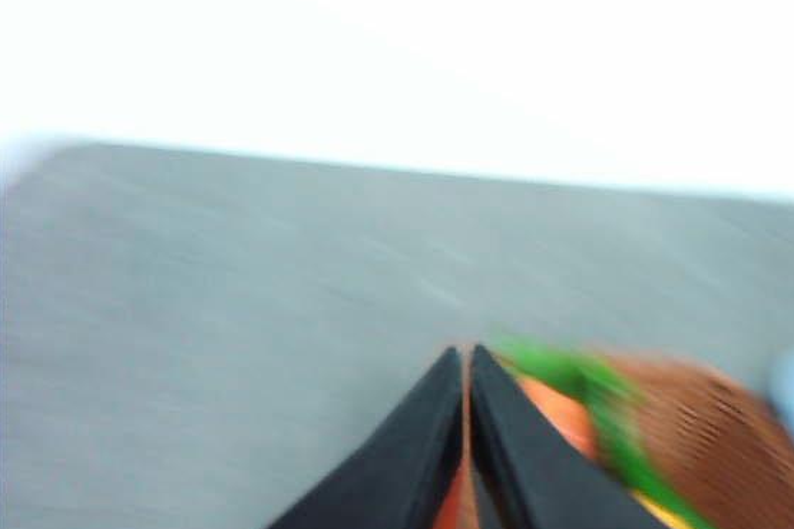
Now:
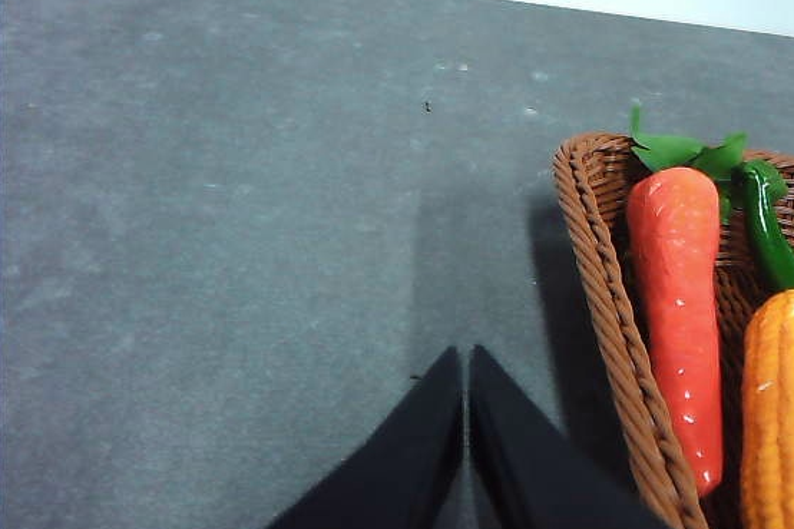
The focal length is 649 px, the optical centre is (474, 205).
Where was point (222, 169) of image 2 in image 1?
[166, 387]
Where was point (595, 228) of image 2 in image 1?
hidden
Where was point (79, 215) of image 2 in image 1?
[42, 448]
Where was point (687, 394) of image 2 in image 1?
out of view
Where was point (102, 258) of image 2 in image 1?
[62, 491]
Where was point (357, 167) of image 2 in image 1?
[286, 372]
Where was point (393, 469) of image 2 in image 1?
on the gripper
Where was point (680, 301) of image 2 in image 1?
hidden
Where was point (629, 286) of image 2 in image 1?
hidden
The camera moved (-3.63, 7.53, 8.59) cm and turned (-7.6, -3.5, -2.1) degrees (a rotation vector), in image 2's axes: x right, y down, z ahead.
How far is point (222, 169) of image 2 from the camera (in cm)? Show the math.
In image 1: (166, 387)
Lens distortion: small
Without the rotation = (166, 387) rotated by (7.6, 3.5, 2.1) degrees = (216, 283)
Parallax in y = 283 − 169 = 114 px
Pixels from centre = 283 − 205 = 78 px
Depth = (focal length × move down − pixels from centre × move ahead) ÷ parallax = (649 × 7.53 − 78 × 8.59) ÷ 114 = (4886.97 − 670.02) ÷ 114 = 4216.95 ÷ 114 = 37.0 cm
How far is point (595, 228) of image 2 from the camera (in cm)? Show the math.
In image 1: hidden, so can't triangulate
Depth by eye ≈ 26.3 cm
